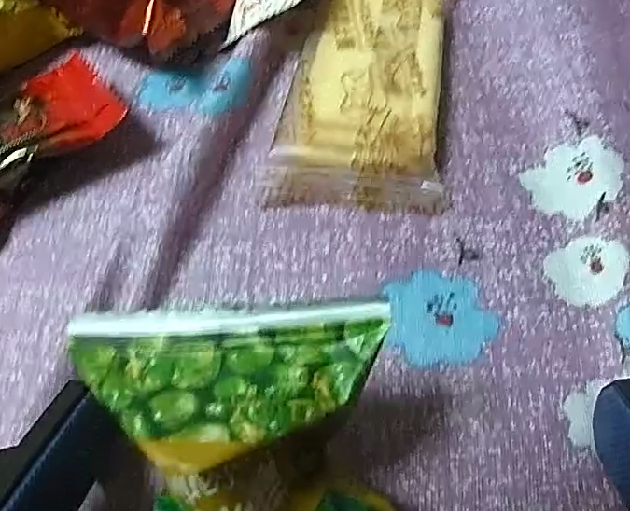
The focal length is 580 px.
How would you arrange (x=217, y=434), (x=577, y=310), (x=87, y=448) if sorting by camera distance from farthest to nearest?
(x=577, y=310), (x=87, y=448), (x=217, y=434)

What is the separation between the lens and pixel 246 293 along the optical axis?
127 millimetres

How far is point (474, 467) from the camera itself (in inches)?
4.14

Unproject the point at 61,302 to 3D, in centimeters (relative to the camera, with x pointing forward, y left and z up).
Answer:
(12.8, 6.1, -1.2)

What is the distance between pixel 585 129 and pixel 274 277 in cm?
9.0

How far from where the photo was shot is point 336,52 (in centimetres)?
14.8

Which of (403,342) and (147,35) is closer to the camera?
(403,342)

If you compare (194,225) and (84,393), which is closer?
(84,393)

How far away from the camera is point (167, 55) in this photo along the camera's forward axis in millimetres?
151

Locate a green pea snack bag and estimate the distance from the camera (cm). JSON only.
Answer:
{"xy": [247, 421], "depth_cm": 7.7}

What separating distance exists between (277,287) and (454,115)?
0.07m

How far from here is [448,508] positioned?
10.2 cm

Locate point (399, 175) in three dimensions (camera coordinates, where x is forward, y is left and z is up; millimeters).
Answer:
(131, -20, 18)

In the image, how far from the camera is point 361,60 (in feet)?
0.48

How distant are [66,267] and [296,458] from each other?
76mm

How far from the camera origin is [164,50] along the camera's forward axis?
15.0 centimetres

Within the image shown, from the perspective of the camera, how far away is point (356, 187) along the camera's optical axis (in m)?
0.13

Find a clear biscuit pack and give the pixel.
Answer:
(369, 94)

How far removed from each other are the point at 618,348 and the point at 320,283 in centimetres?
6.8
